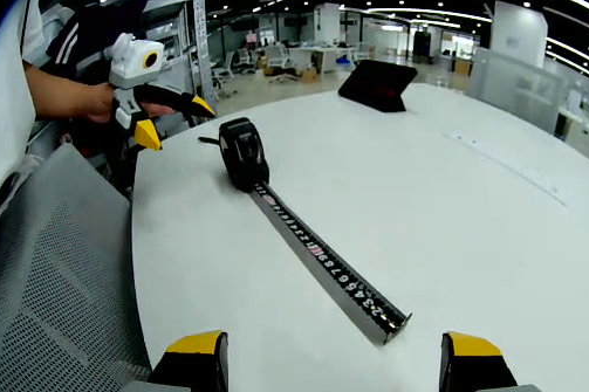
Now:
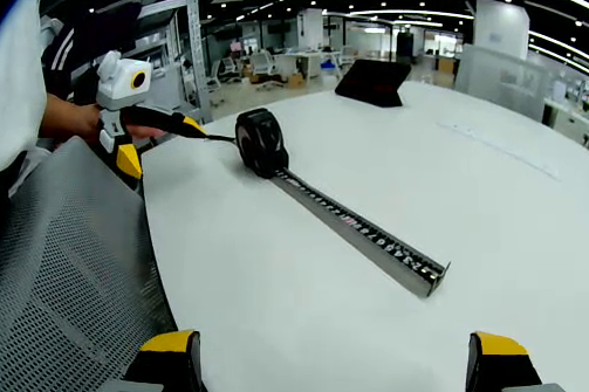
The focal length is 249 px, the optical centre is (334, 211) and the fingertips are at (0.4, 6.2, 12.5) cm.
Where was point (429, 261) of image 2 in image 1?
[391, 307]
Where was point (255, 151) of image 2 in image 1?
[235, 164]
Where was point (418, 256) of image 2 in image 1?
[380, 300]
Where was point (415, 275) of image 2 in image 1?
[372, 322]
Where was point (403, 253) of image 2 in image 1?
[365, 294]
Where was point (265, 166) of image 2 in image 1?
[243, 180]
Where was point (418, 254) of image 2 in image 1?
[381, 297]
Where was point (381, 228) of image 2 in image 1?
[346, 263]
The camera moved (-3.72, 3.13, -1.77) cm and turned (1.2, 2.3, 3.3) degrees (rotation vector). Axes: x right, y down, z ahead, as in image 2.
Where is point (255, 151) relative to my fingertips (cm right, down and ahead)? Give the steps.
Same point in image 1: (235, 164)
Lens distortion: too large to triangulate
Depth ≈ 30.4 cm
Right of the camera ≈ -10.2 cm
Down from the camera ≈ -7.8 cm
Offset = (right, down, depth) - fingertips = (-10.2, -7.8, 30.4) - (0.4, 6.2, 12.5) = (-10.6, -14.0, 17.9) cm
Is that point where the fingertips would close? no
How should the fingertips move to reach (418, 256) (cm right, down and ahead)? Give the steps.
Same point in image 1: (380, 300)
Lens distortion: small
With the camera's turn undone = (380, 300) rotated by (-1.2, -2.3, -3.3) degrees = (375, 303)
Disparity in y = 303 - 256 = 47 px
Pixels from centre = 303 - 211 = 92 px
Depth = (focal length * move down - pixels from centre * move ahead) / disparity = (249 * 3.13 - 92 * (-1.77)) / 47 = (779.37 - (-162.84)) / 47 = 942.21 / 47 = 20.0 cm
Right of the camera ≈ 7.1 cm
Down from the camera ≈ 3.8 cm
Offset = (right, down, depth) - fingertips = (7.1, 3.8, 20.0) - (0.4, 6.2, 12.5) = (6.7, -2.4, 7.5) cm
Is that point where the fingertips would close? no
